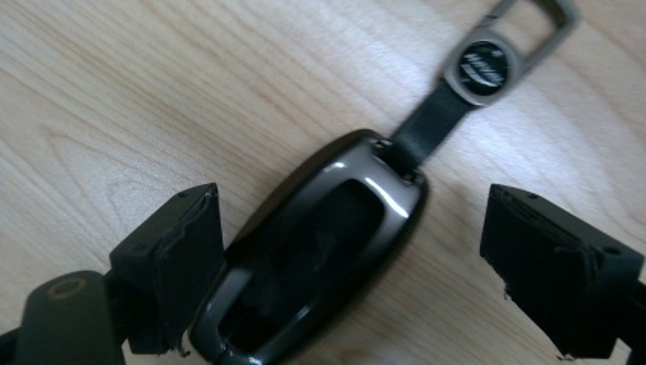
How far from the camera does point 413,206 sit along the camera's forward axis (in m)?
0.10

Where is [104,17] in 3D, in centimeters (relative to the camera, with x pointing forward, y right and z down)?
(11.1, -7.4, -5.6)

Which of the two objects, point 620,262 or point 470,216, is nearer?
point 620,262

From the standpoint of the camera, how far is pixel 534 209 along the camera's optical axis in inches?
2.93

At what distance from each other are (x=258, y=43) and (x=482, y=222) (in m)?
0.10

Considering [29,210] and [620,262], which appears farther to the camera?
[29,210]

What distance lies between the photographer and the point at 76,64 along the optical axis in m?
0.11

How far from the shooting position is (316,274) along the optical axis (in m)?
0.10

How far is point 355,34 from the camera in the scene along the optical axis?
0.349 ft

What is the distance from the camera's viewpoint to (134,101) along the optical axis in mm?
113

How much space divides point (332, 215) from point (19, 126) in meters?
0.12

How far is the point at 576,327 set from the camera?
2.47 inches

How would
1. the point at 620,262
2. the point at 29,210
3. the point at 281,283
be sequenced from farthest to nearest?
the point at 29,210 → the point at 281,283 → the point at 620,262

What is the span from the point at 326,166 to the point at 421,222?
0.132ft

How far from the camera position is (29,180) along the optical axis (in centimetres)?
11.7

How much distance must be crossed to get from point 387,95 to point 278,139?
0.04m

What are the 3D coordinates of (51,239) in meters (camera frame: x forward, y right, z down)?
(0.119, -0.098, 0.021)
